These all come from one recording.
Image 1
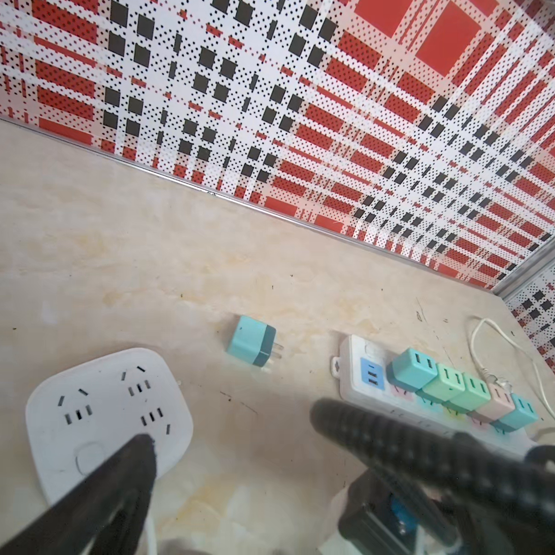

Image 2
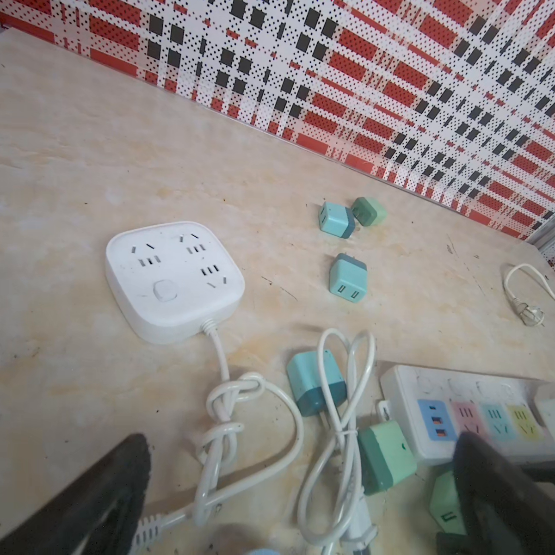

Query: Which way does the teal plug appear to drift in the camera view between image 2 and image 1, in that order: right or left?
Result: left
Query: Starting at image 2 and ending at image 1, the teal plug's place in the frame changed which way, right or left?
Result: left
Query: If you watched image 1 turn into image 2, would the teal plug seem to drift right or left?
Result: right
